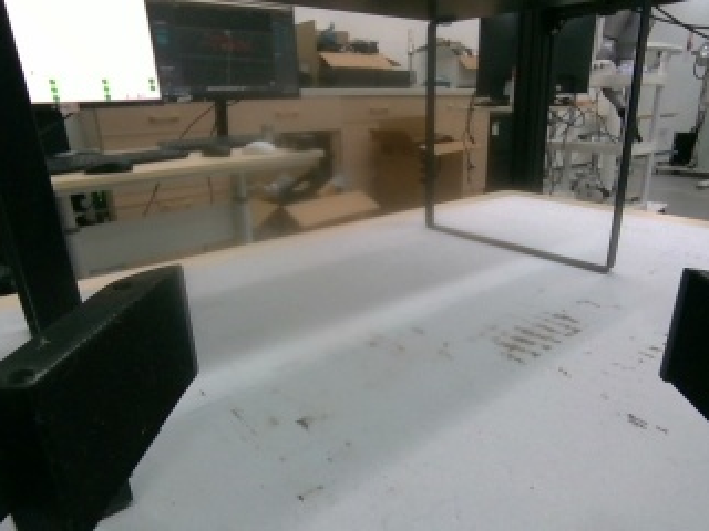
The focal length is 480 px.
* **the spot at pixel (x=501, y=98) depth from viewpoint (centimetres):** 220.2
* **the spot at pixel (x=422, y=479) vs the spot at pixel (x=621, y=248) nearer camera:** spot at pixel (x=422, y=479)
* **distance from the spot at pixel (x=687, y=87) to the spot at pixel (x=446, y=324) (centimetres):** 542.9
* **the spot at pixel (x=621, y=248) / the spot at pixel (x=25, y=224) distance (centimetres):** 44.4
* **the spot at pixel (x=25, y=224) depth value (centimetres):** 13.4
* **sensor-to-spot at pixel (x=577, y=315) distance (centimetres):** 30.5
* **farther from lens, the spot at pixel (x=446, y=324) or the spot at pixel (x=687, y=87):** spot at pixel (x=687, y=87)
